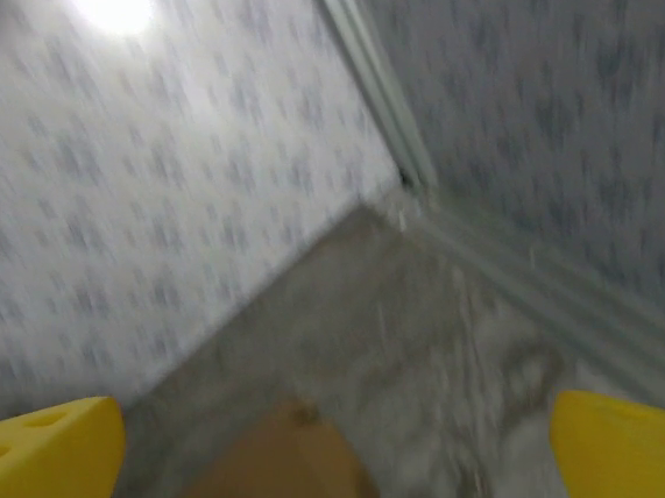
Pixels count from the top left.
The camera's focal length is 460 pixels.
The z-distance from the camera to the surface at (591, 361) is 427 mm.
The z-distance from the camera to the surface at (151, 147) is 482 mm.
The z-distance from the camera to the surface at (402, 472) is 428 mm.
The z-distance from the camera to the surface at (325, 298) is 590 mm.
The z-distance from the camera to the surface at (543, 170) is 438 mm.
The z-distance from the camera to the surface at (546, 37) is 320 mm.
